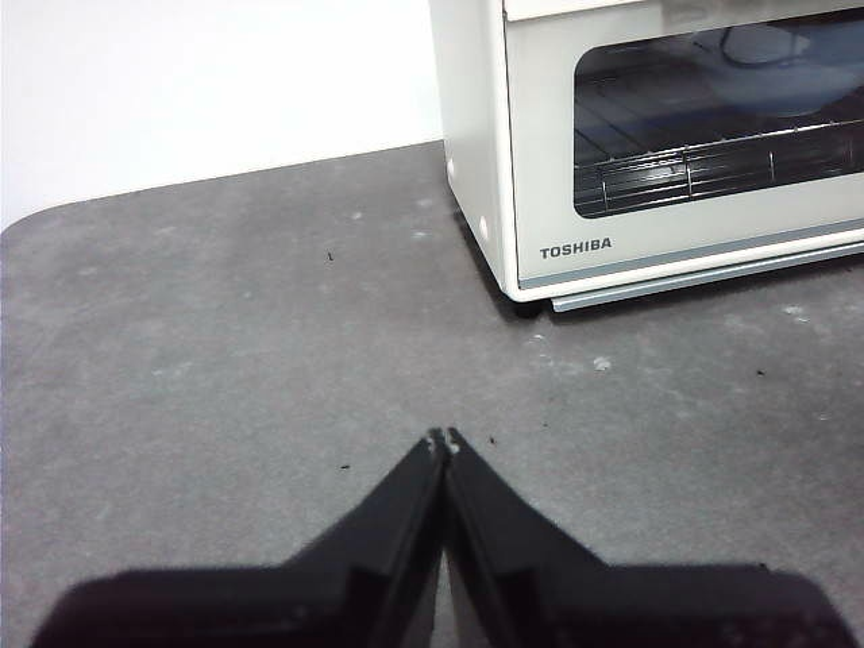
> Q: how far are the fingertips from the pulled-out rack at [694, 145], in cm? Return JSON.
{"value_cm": 27.5}
